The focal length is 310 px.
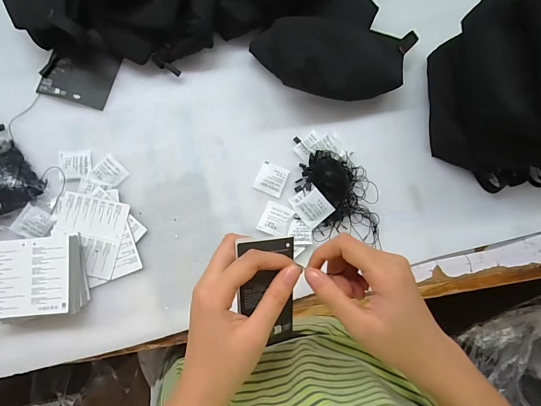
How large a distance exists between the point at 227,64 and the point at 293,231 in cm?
26.3

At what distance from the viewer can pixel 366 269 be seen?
23.0 cm

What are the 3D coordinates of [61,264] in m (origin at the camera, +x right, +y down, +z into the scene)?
(-0.249, 0.073, 0.370)

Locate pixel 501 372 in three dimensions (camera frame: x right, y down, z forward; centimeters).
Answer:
(47.4, 34.7, 63.5)

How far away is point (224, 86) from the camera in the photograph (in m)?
0.45

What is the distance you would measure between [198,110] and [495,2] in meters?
0.39

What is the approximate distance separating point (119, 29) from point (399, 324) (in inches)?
18.89

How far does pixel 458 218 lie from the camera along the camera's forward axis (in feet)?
1.43

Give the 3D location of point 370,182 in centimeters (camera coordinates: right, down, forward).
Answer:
(14.0, -2.8, 43.2)

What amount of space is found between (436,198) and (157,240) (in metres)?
0.39

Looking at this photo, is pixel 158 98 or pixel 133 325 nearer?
pixel 133 325

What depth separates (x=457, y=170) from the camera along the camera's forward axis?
440 mm

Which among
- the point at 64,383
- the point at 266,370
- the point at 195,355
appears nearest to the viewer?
the point at 195,355

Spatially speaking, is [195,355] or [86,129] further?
[86,129]

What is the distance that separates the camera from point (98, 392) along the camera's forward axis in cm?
55.5

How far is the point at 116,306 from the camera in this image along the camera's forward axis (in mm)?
396

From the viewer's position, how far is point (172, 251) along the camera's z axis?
1.355 ft

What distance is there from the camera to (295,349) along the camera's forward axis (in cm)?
31.3

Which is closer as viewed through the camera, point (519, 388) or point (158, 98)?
point (158, 98)

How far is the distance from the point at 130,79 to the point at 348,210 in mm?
367

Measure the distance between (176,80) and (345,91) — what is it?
0.24 metres

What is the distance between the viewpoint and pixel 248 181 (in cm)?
43.1

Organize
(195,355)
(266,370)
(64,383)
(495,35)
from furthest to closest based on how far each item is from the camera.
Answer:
(64,383) > (495,35) > (266,370) > (195,355)
